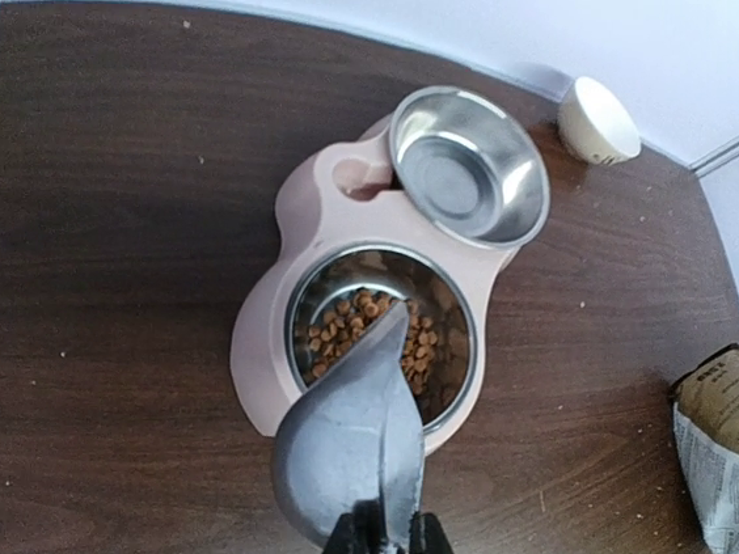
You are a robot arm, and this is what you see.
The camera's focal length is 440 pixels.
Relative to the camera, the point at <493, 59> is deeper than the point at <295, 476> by 39.8 cm.
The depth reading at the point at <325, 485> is 9.3 cm.
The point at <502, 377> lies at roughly 33.3 cm from the camera.
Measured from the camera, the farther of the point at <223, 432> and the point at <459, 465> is the point at <459, 465>.
